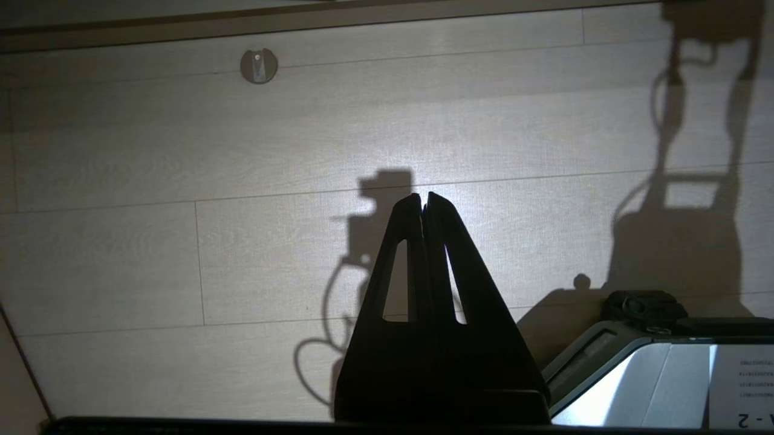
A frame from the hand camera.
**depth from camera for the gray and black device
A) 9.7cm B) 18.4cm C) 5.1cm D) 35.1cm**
D) 35.1cm

